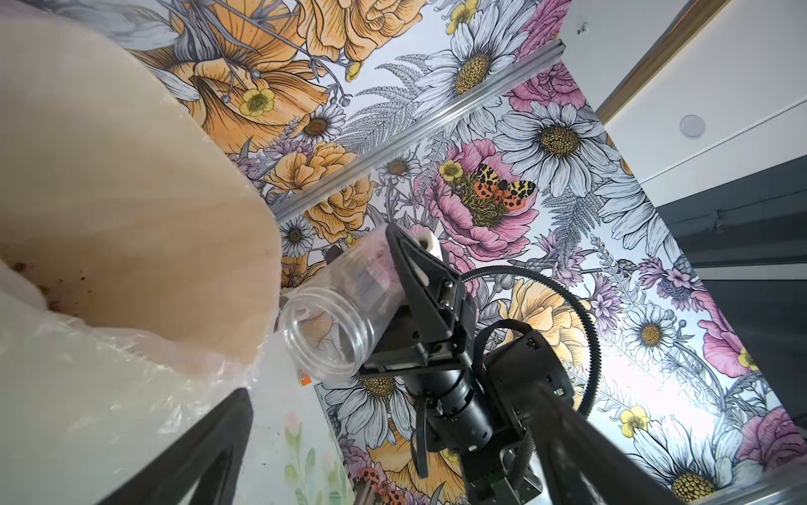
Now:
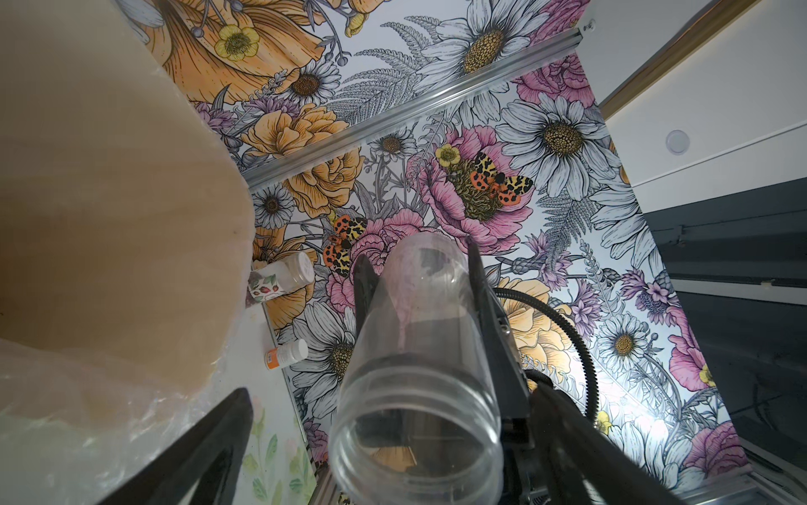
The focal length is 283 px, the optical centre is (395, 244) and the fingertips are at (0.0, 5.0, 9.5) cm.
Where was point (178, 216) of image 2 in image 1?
[221, 245]
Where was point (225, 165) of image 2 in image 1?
[254, 200]
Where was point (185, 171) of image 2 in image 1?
[226, 208]
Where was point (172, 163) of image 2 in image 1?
[215, 204]
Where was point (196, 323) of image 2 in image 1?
[243, 321]
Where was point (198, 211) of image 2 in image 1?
[235, 240]
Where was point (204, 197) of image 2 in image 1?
[239, 229]
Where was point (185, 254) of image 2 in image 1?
[229, 273]
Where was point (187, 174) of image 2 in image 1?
[227, 211]
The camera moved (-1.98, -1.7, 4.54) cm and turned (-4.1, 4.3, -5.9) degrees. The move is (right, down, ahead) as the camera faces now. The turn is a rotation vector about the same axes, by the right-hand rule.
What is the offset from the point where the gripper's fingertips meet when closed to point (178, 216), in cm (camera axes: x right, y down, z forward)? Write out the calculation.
Match in image 1: (221, 245)
Lens distortion: small, but non-square pixels can throw off triangulation
Depth by eye: about 23.8 cm
Right of the camera: about -18.2 cm
Down from the camera: about -2.2 cm
From the fingertips = (right, down, depth) - fingertips = (-18.2, -2.2, 23.8) - (0.0, 5.0, 9.5) = (-18.2, -7.2, 14.3) cm
Would closing now pinch that exact spot? no
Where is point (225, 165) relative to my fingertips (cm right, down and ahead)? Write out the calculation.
Match in image 1: (254, 200)
Lens distortion: small
With the camera's turn undone = (254, 200) rotated by (4.1, -4.3, 5.9) degrees = (231, 160)
Disparity in x = 231 - 225 = 6 px, too small to triangulate
Depth by eye: about 24.2 cm
Right of the camera: about -14.5 cm
Down from the camera: about -6.3 cm
From the fingertips = (right, down, depth) - fingertips = (-14.5, -6.3, 24.2) - (0.0, 5.0, 9.5) = (-14.5, -11.3, 14.7) cm
Would closing now pinch that exact spot? no
